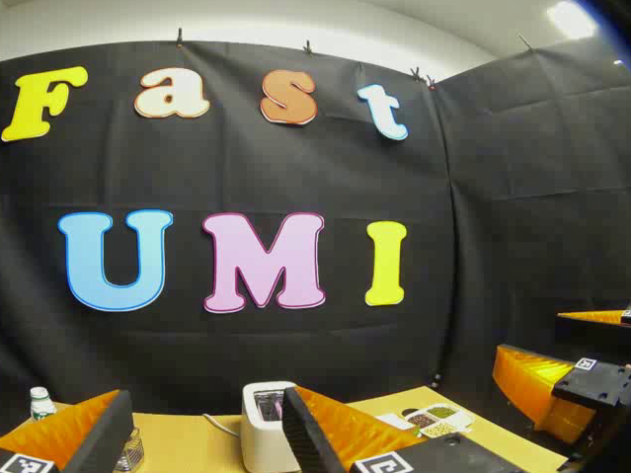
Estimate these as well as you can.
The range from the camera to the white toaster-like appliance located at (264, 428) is 41.6 cm.
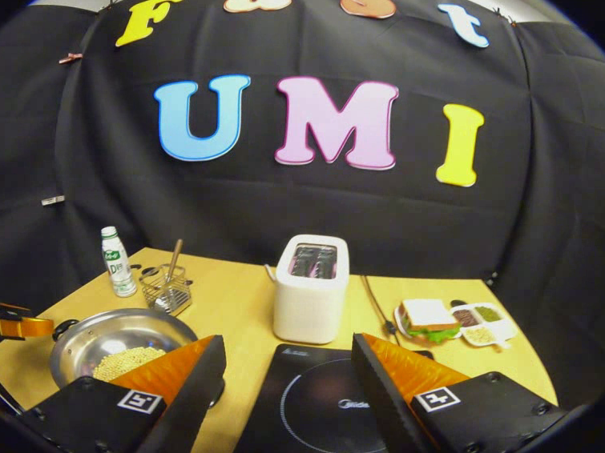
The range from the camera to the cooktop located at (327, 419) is 24.7 cm.
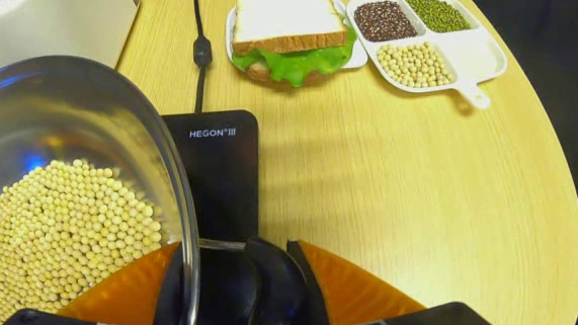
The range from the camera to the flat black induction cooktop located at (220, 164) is 20.7 cm.
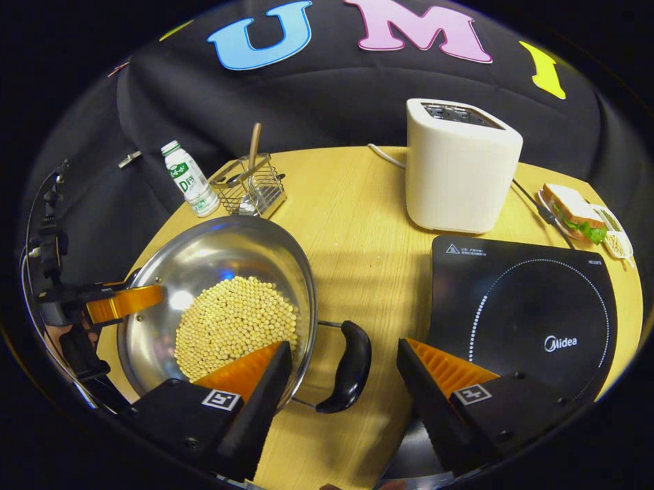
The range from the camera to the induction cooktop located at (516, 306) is 13.4 cm.
